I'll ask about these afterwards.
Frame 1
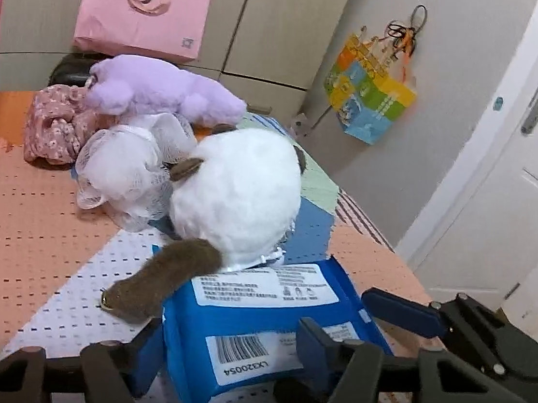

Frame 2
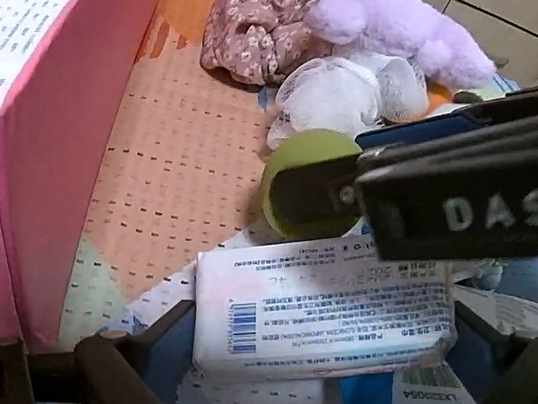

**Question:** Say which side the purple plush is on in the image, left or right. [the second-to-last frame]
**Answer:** left

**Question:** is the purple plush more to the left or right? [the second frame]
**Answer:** right

